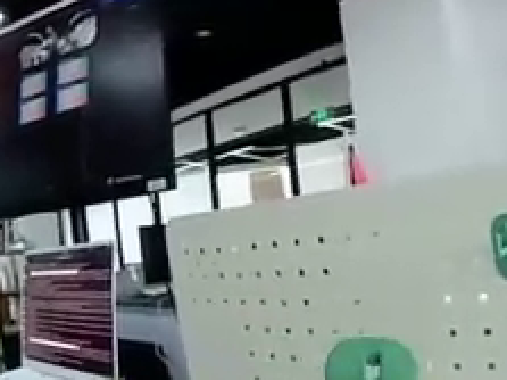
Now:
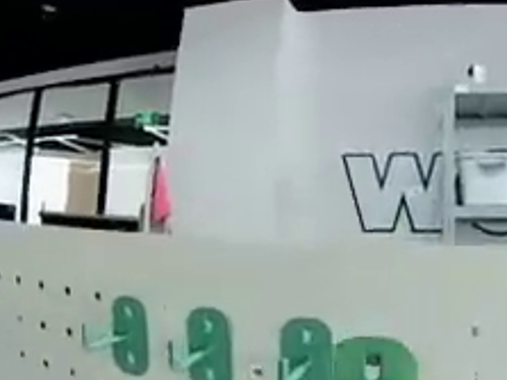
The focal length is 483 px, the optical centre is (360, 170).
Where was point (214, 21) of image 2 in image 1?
[371, 6]
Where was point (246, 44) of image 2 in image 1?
[408, 21]
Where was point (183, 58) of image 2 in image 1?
[350, 47]
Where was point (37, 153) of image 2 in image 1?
[219, 170]
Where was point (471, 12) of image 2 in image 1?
out of view
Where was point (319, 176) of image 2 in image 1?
out of view
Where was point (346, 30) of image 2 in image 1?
out of view
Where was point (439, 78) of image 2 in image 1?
out of view
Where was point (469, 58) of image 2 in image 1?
out of view
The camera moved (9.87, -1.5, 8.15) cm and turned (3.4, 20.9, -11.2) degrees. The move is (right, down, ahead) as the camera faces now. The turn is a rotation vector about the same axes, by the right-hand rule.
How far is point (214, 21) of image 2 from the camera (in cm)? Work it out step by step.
Match in image 1: (371, 6)
Lens distortion: too large to triangulate
Depth ≈ 291.2 cm
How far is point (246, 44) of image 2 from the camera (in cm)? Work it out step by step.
Match in image 1: (408, 21)
Lens distortion: too large to triangulate
Depth ≈ 283.4 cm
